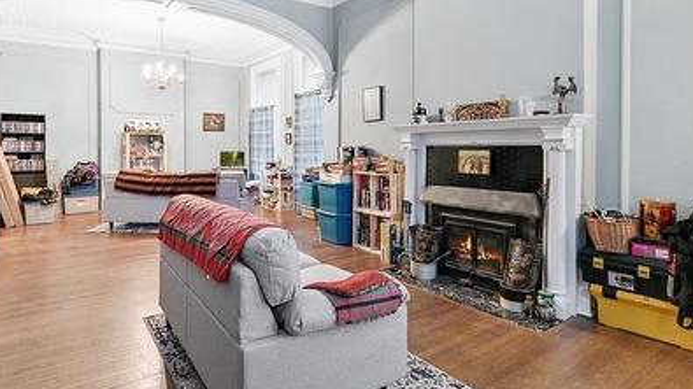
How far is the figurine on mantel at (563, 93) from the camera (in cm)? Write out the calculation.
Opposite edges: (560, 76), (560, 113)
Physical span ≈ 29.2 cm
Span in the image = 113 − 76 = 37 px
Focal length ≈ 400 px
Distance from the camera = focal length × physical span ÷ span in the image = 400 × 29.2 ÷ 37 = 315.7 cm
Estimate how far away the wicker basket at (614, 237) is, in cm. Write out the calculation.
Opposite edges: (586, 233), (638, 233)
Physical span ≈ 36.8 cm
Span in the image = 638 − 586 = 52 px
Distance from the camera = focal length × physical span ÷ span in the image = 400 × 36.8 ÷ 52 = 283.1 cm
